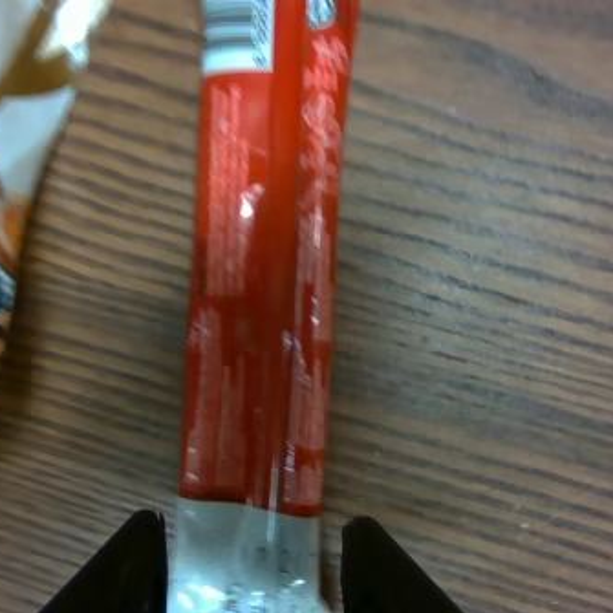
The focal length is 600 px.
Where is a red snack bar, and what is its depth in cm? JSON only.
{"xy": [247, 610], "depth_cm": 11.4}
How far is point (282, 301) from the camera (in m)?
0.11
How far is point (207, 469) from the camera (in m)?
0.12
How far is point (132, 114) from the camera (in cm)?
12.5
